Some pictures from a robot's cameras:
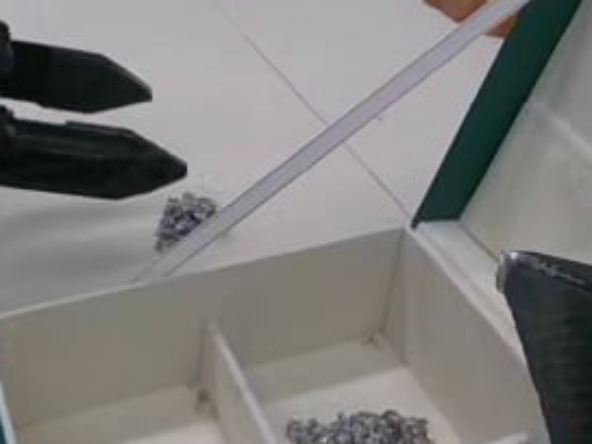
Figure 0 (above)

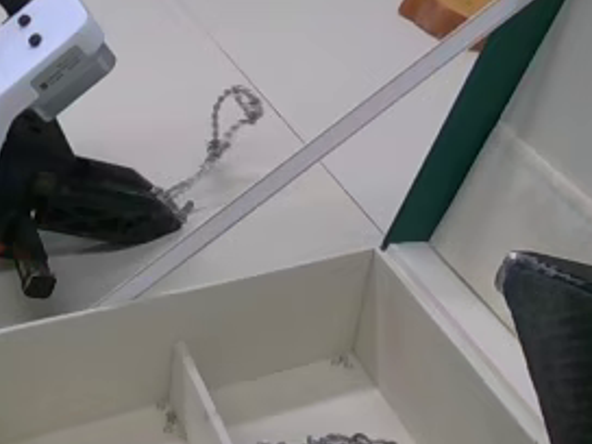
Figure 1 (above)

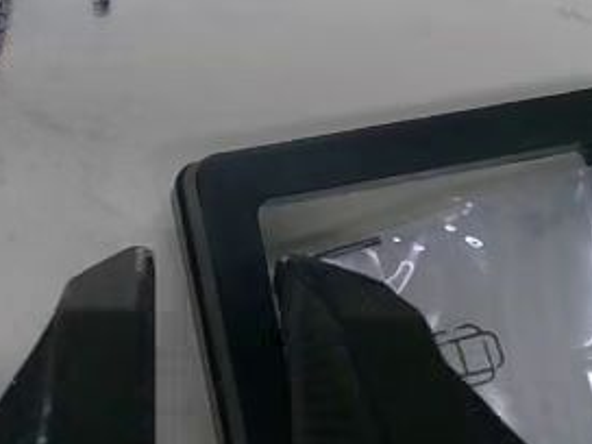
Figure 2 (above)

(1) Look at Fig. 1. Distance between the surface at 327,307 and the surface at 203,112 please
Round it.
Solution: around 20 centimetres
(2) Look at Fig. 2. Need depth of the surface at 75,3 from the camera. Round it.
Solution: around 11 centimetres
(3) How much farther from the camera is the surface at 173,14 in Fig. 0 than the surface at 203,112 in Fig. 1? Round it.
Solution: 9 centimetres
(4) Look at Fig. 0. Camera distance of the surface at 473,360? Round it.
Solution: around 30 centimetres
